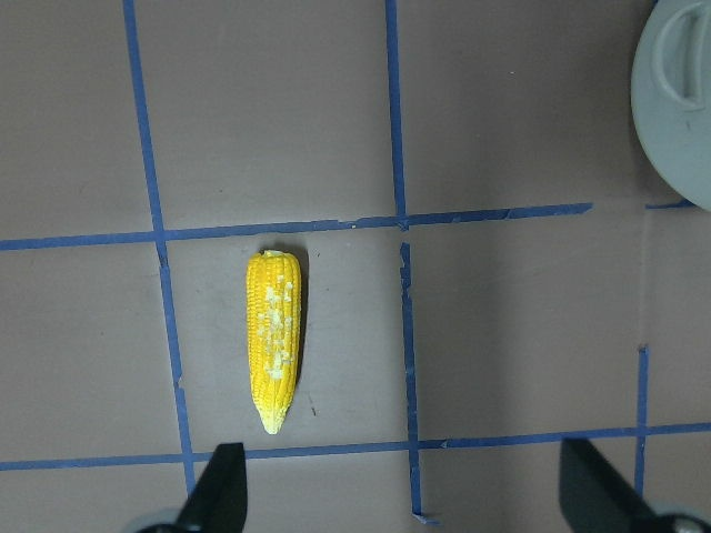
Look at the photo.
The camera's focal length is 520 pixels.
### Is pixel <281, 23> less than 10 inches from the camera?
[A] No
[B] Yes
[A]

### Is pixel <454, 241> less than 43 inches from the camera?
[A] Yes
[B] No
[A]

### Is pixel <446, 37> less than 30 inches from the camera?
[A] No
[B] Yes
[B]

### Is pixel <351, 337> less than 9 inches from the camera?
[A] Yes
[B] No
[B]

### Is pixel <263, 163> less than 40 inches from the camera?
[A] Yes
[B] No
[A]

### Is pixel <191, 287> less than 32 inches from the camera?
[A] No
[B] Yes
[B]

